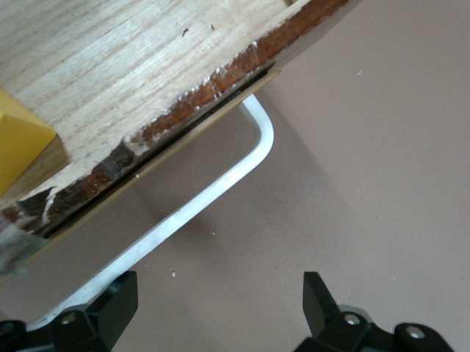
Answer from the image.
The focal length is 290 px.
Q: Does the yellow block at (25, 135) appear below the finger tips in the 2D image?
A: No.
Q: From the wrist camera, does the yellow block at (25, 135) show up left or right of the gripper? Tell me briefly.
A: The answer is left.
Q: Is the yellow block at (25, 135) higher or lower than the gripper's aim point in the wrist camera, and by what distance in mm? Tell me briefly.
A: You need 85 millimeters up.
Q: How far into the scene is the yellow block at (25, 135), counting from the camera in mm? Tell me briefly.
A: Its depth is about 124 millimeters.
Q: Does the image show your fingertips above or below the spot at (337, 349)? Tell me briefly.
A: The fingertips appear above the spot at (337, 349) in the image.
